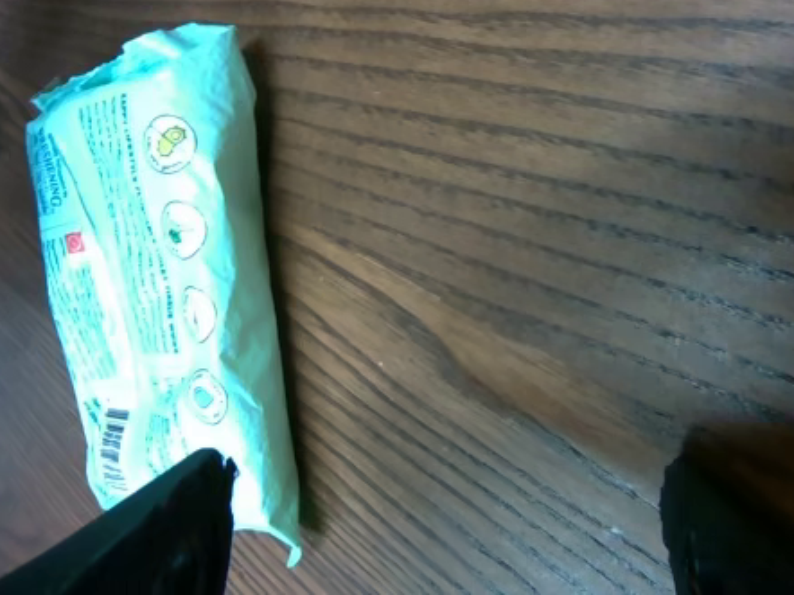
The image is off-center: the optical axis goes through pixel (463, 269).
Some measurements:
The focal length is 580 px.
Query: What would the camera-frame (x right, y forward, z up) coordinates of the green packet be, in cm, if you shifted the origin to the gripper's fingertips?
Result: [-7.3, 3.6, 6.5]
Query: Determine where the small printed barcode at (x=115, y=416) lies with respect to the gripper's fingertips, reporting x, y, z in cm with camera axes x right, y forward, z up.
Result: [-8.8, 5.2, -0.3]
